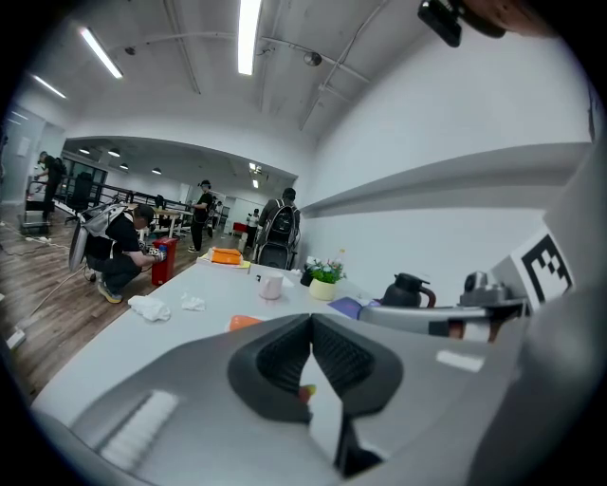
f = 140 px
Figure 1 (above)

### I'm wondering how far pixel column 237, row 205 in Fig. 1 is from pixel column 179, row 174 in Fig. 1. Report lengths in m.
Approx. 2.32 metres

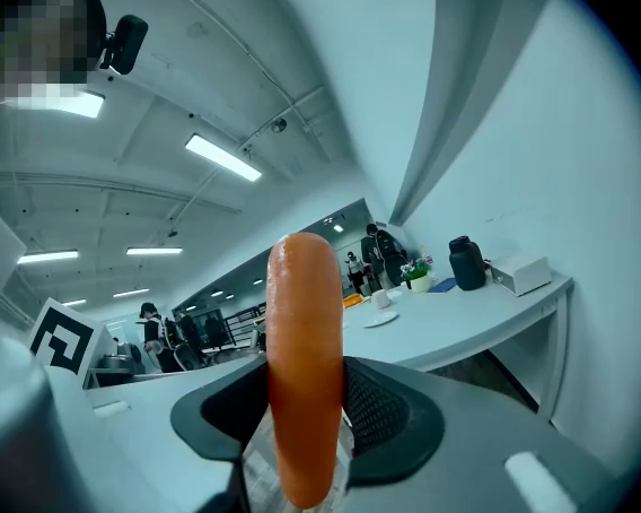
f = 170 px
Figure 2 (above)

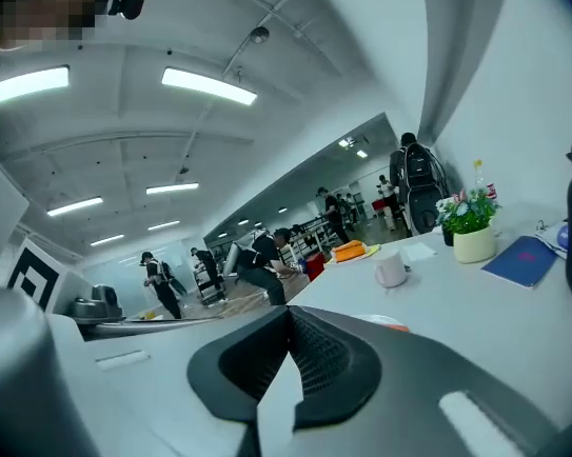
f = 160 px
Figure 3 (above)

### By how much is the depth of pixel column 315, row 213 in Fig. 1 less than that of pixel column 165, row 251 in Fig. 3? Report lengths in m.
2.28 metres

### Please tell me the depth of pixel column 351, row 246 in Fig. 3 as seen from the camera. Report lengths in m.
Approx. 0.72 metres

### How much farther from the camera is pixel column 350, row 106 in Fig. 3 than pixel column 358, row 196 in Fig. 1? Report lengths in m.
0.83 metres

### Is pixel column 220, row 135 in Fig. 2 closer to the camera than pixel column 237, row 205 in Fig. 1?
Yes

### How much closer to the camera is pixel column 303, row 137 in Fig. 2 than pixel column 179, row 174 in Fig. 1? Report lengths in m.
1.01 metres

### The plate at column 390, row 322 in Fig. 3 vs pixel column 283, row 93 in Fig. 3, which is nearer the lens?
The plate at column 390, row 322 in Fig. 3

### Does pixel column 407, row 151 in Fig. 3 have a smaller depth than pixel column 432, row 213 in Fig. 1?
No

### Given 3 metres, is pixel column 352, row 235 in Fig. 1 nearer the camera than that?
Yes

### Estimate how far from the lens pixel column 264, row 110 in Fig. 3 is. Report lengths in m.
Approx. 2.59 metres

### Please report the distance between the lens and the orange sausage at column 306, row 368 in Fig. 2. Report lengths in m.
Approx. 0.07 metres

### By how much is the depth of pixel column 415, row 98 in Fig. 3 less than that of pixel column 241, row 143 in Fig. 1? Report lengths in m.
1.36 metres

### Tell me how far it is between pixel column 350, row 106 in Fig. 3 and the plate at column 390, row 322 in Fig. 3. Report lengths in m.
Approx. 2.85 metres

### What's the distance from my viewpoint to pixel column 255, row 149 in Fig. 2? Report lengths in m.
Approx. 2.23 metres

